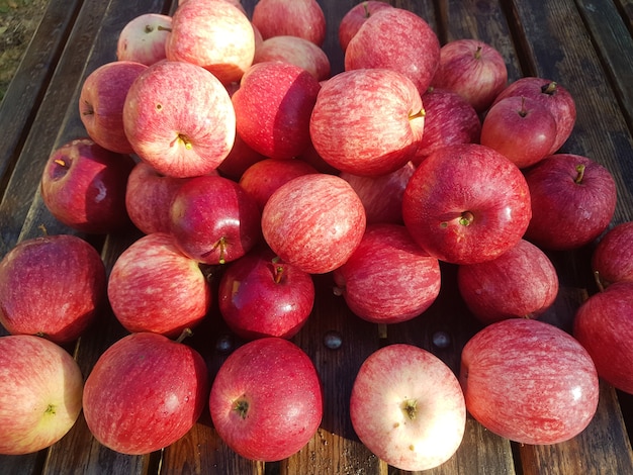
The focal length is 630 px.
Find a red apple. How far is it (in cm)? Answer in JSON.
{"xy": [529, 381], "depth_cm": 32.6}
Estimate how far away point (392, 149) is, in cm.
36.6
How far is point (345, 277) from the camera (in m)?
0.38
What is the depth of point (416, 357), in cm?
33.8
